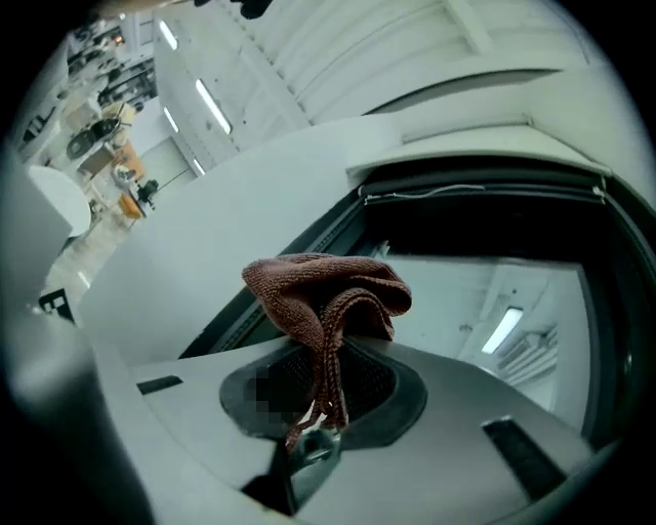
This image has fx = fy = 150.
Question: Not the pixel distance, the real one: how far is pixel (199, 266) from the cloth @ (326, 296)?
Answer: approximately 0.295 meters

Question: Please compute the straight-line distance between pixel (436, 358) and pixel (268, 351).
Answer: approximately 0.085 meters

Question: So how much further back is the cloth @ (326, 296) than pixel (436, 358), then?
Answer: approximately 0.039 meters

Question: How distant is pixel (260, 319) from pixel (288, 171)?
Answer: approximately 0.352 meters

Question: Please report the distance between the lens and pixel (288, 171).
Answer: approximately 0.349 meters

